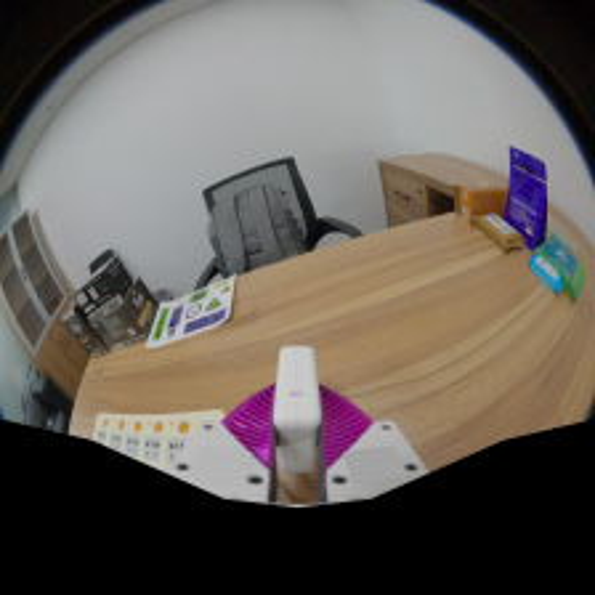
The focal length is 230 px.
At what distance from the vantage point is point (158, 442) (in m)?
0.18

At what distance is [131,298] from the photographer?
36.2cm

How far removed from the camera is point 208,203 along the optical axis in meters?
0.86

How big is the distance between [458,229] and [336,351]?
35.3cm

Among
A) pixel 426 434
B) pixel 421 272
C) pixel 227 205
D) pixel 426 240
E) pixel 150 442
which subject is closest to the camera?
pixel 426 434

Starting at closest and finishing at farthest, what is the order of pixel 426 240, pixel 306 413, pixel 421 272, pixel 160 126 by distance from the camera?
pixel 306 413 < pixel 421 272 < pixel 426 240 < pixel 160 126

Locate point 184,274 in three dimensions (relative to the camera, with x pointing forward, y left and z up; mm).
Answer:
(1582, 842, 161)

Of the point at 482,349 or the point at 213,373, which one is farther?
the point at 213,373

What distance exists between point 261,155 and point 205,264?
2.764 feet

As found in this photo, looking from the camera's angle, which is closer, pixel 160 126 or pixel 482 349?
pixel 482 349

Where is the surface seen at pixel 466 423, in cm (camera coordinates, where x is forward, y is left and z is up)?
(14.4, -15.5, -11.7)

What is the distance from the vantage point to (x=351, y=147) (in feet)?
4.10

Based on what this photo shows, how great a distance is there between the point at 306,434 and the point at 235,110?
1.53 metres

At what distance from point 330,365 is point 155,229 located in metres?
1.59

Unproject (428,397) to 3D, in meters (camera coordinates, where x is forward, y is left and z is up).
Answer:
(0.181, -0.126, -0.096)

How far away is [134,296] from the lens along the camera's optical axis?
1.221 ft

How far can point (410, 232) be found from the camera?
40.0cm

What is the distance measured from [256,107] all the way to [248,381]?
4.771ft

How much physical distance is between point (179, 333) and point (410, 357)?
14.31 inches

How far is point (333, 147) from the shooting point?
124.1cm

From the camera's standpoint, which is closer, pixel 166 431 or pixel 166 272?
pixel 166 431

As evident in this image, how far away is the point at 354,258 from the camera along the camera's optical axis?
386 mm

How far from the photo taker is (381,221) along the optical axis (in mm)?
1578
